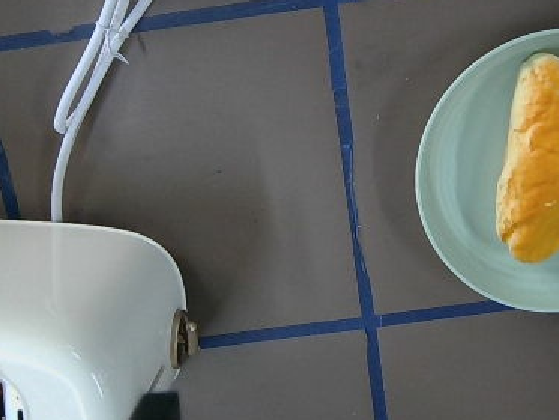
Q: Guess how far the surface at column 293, row 384 is from the lens. Round it.
A: 22 in.
Q: Which is closer: the surface at column 404, row 41, the surface at column 347, row 360?
A: The surface at column 404, row 41.
Q: How far is the surface at column 313, row 249 located from the surface at column 504, row 333? Round it.
A: 6 in.
Q: How much distance separates the camera from the surface at column 504, row 333? Round it.
A: 21 in.
Q: dist the surface at column 12, row 179 to the surface at column 293, row 384? Round it.
A: 10 in.
